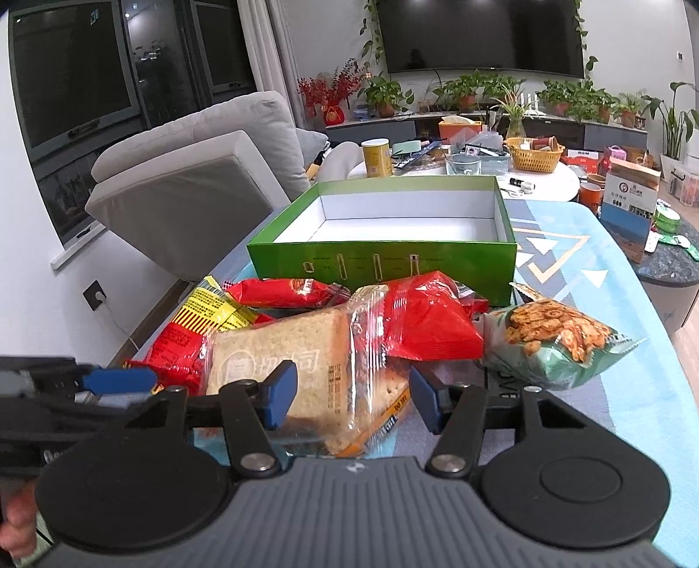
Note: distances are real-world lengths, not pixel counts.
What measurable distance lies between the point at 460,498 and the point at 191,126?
76.0 cm

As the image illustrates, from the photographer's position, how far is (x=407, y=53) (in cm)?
192.1

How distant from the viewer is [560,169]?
33.49 inches

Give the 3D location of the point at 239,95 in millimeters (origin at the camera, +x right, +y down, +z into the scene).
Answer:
(-798, -1370, 1885)

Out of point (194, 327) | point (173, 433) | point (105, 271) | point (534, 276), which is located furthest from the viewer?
point (105, 271)

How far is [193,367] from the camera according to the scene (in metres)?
0.22

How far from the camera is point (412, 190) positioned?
1.488 feet

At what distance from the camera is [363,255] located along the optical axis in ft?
0.99

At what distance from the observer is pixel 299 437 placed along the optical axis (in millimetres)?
176

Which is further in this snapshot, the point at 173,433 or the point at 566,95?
the point at 566,95

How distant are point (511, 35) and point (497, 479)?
273.6cm

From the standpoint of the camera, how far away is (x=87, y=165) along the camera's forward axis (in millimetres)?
893

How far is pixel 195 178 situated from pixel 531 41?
2.55m

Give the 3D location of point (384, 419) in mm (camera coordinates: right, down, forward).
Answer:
(20, 82, 194)

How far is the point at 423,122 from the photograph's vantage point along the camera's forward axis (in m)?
2.12

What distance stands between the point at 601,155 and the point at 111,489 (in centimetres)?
276.6

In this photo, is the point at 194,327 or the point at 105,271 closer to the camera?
the point at 194,327

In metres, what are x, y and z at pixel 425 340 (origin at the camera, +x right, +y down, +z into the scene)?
(0.046, 0.031, 0.200)

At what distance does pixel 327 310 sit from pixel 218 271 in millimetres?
306

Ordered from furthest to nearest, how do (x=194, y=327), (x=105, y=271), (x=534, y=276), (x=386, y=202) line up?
(x=105, y=271) → (x=386, y=202) → (x=534, y=276) → (x=194, y=327)

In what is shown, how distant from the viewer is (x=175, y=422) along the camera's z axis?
6.6 cm

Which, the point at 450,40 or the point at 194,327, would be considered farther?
the point at 450,40

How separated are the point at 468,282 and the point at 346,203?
0.28 metres
